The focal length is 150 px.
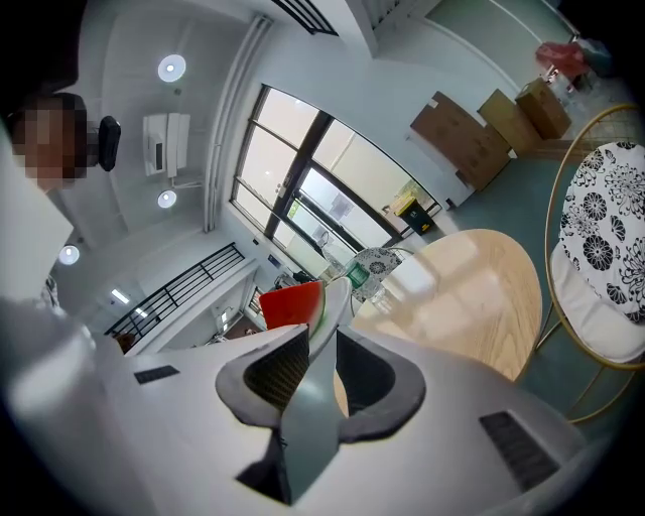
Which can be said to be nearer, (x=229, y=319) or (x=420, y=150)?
(x=420, y=150)

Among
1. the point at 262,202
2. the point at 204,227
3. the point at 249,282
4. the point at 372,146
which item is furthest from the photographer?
the point at 249,282

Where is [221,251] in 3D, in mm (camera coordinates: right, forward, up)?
(-3341, 4498, 46)

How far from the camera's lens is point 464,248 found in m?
0.313

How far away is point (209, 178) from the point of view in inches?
129.06

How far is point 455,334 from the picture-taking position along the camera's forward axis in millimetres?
193

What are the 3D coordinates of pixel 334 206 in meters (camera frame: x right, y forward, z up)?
(0.235, 3.032, 0.956)

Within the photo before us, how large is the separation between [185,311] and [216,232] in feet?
9.518

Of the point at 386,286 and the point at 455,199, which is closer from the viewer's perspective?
the point at 386,286

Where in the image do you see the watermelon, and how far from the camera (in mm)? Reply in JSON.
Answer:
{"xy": [291, 304], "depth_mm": 153}

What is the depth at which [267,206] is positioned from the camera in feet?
12.217

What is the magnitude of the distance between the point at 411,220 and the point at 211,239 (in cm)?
565.1

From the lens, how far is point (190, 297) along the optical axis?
3.132m

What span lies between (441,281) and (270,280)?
201.78 inches

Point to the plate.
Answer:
[331,312]

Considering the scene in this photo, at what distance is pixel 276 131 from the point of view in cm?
266.9

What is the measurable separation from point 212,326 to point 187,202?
458.0cm

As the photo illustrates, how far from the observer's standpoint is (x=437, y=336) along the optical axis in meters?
0.221

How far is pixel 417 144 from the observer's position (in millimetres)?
1608
